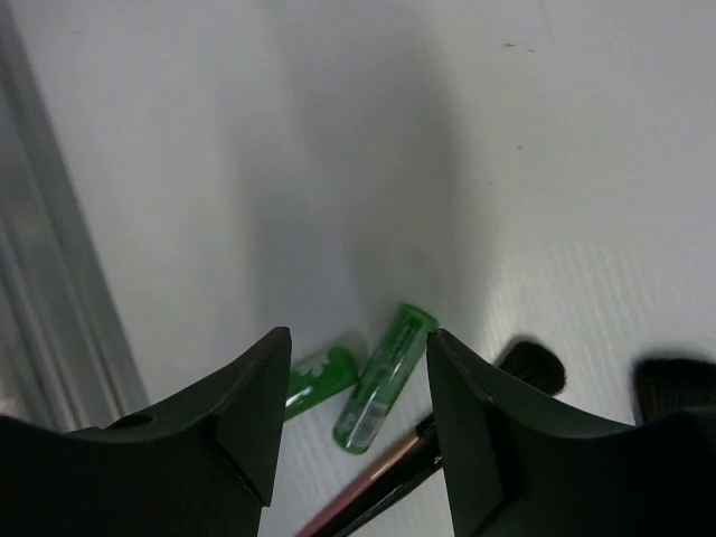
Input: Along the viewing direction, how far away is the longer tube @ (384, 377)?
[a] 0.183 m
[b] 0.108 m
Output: [a] 0.183 m
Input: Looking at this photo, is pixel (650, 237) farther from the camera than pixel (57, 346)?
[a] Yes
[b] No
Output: [b] No
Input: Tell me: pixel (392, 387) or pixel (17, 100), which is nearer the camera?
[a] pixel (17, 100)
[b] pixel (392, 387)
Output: [b] pixel (392, 387)
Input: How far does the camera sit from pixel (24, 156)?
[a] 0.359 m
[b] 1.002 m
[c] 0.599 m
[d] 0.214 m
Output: [d] 0.214 m
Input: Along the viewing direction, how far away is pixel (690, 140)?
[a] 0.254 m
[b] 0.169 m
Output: [b] 0.169 m
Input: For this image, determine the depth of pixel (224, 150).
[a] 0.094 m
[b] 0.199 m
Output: [b] 0.199 m
